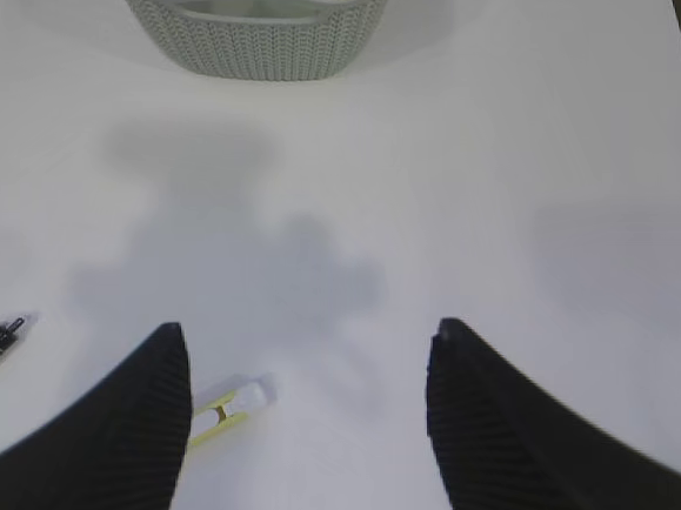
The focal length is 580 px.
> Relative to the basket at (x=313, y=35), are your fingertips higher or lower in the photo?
lower
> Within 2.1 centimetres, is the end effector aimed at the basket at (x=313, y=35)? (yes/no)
no
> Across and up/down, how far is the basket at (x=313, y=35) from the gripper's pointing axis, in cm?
right 0.8 / up 3.5
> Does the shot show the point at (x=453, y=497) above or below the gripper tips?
below
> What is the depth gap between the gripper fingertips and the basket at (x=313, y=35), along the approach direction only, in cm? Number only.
20.5
